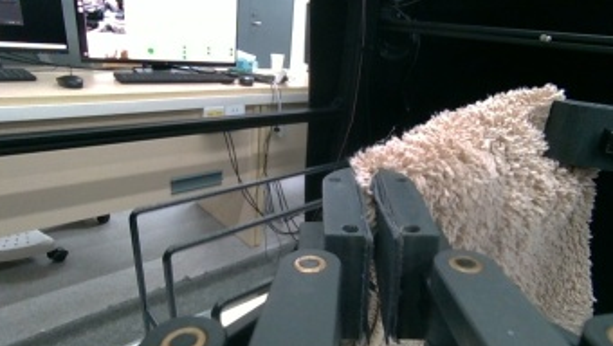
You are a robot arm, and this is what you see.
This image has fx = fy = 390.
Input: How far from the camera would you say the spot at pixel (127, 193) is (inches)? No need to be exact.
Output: 54 inches
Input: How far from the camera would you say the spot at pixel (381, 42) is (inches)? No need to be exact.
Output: 55 inches
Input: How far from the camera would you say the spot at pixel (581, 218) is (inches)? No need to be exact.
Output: 6 inches
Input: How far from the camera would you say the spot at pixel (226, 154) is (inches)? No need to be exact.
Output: 62 inches
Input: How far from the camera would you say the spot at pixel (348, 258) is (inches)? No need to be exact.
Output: 3 inches
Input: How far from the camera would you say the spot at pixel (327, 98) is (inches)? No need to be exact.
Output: 56 inches
